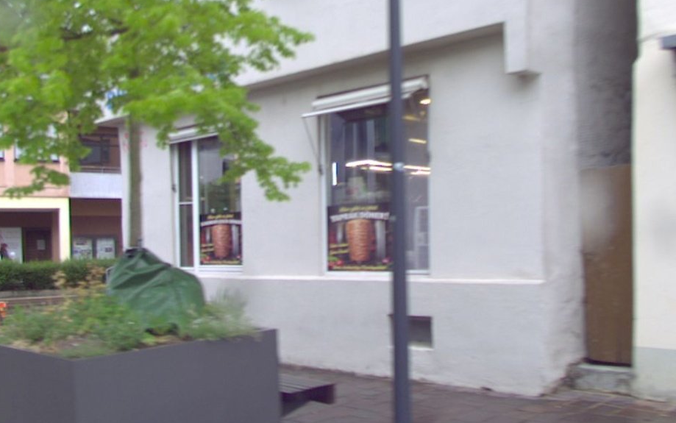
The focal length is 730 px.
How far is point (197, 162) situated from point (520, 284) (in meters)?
5.24

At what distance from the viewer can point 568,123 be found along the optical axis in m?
6.94

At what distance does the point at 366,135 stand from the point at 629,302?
137 inches

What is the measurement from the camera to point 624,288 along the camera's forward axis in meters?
6.81

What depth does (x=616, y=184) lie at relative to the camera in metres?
6.85

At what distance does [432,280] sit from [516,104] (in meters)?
1.86

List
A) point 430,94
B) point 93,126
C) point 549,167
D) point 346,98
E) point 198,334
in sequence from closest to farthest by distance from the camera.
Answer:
point 198,334 → point 93,126 → point 549,167 → point 430,94 → point 346,98

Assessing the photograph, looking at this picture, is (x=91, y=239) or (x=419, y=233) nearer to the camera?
(x=419, y=233)

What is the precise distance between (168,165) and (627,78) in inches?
242

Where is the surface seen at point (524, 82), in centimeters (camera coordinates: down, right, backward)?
(-115, 172, -693)

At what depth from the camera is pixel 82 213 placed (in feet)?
104

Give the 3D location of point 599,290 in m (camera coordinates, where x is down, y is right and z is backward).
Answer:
(0.73, 2.46, -6.99)

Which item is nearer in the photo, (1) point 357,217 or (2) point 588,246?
(2) point 588,246

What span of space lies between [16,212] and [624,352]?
27093 mm

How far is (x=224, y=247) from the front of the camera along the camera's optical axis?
9810 millimetres

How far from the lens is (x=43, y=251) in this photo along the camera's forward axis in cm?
3165

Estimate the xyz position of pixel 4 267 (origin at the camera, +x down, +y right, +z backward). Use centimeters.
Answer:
(198, -1216, -2627)

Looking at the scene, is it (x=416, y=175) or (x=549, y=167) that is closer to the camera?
(x=549, y=167)

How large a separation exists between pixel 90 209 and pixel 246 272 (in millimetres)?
24417

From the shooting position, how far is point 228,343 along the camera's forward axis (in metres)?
4.64

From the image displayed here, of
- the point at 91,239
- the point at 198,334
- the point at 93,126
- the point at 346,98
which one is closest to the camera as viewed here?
the point at 198,334

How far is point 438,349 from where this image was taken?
7259 mm

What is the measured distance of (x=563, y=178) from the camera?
6892mm
